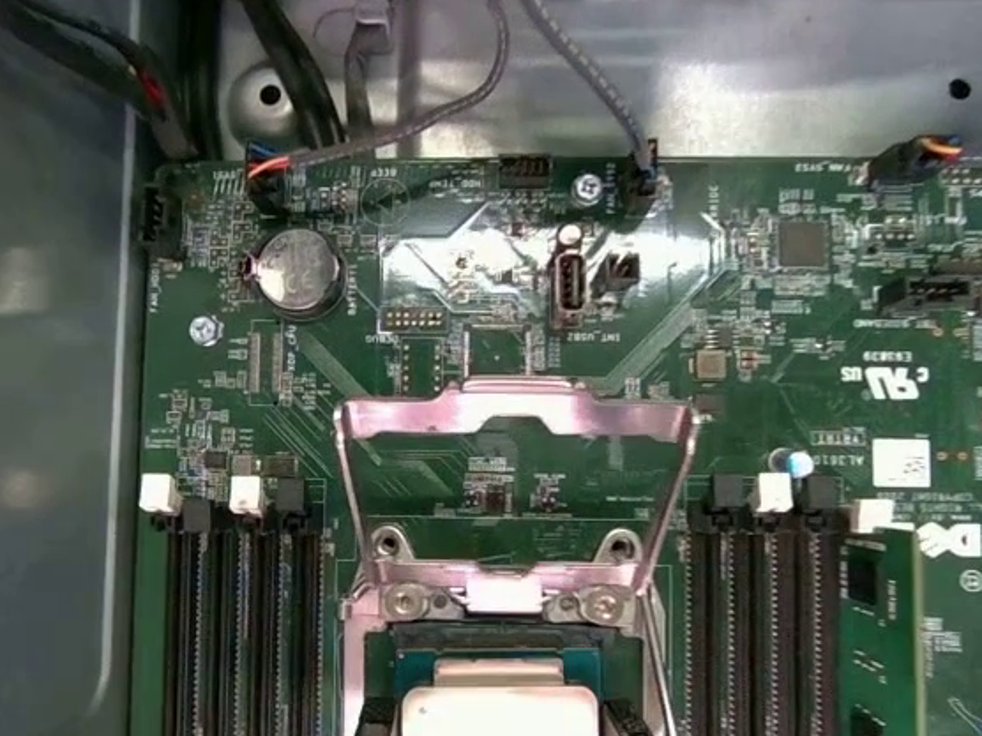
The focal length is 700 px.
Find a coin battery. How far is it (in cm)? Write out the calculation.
Location: (294, 274)
Endpoints: (269, 238), (331, 305)
Size in pixels = sqrt((331 - 269)^2 + (305 - 238)^2) = 91 px
Real size: about 2.3 cm
Distance from the camera = focal length * real size / size in pixels = 700 * 2.3 / 91 = 17.7 cm
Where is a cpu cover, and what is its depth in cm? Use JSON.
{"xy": [513, 401], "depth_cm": 11.5}
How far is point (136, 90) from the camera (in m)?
0.151
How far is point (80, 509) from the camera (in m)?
0.154
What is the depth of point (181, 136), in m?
0.168
